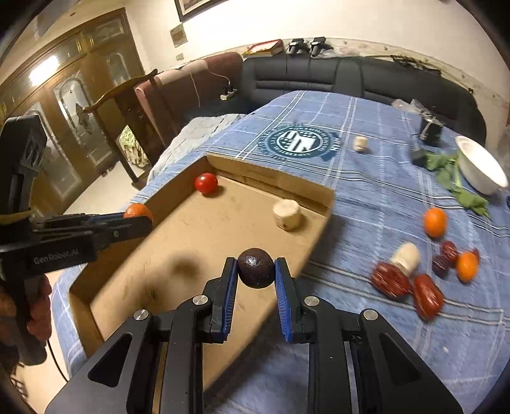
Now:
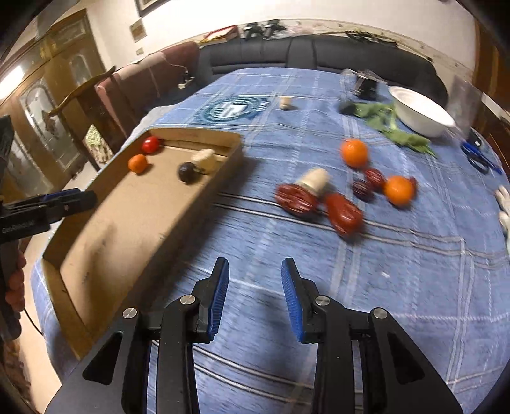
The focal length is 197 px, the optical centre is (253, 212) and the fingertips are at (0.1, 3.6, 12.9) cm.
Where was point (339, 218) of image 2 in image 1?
[425, 302]
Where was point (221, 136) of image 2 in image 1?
[311, 188]
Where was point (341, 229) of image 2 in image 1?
[423, 311]
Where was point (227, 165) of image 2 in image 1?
[323, 229]
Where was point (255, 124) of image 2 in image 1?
[333, 169]
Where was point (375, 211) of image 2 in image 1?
[446, 288]
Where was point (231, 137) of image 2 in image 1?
[325, 193]
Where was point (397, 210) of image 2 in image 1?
[462, 285]
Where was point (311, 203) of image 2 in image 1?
[405, 286]
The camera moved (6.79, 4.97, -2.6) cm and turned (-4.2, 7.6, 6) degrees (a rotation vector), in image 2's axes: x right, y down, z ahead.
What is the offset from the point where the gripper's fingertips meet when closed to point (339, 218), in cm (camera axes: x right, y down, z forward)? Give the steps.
In image 1: (425, 302)
Lens distortion: too large to triangulate
Depth by eye ≈ 15.4 cm
Right of the camera ≈ 7.2 cm
Down from the camera ≈ 0.6 cm
From the fingertips = (right, down, depth) - fingertips = (7.2, 0.6, 15.4) - (0.1, 3.6, 12.9) = (7.1, -3.0, 2.5) cm
Between the fingers? no
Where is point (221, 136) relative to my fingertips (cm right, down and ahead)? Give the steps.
In image 1: (311, 188)
Lens distortion: small
Corrected for the turn = (311, 188) rotated by (4.2, -7.6, -6) degrees = (281, 170)
Shift in x = 281 - 221 = 60 px
Pixels from centre = 281 - 253 = 28 px
Depth = (focal length * move right - pixels from centre * move ahead) / shift = (197 * 6.79 - 28 * (-2.6)) / 60 = (1337.63 - (-72.8)) / 60 = 1410.43 / 60 = 23.5 cm
Right of the camera ≈ -4.0 cm
Down from the camera ≈ -9.7 cm
From the fingertips = (right, down, depth) - fingertips = (-4.0, -9.7, 23.5) - (0.1, 3.6, 12.9) = (-4.1, -13.3, 10.6) cm
Between the fingers? no
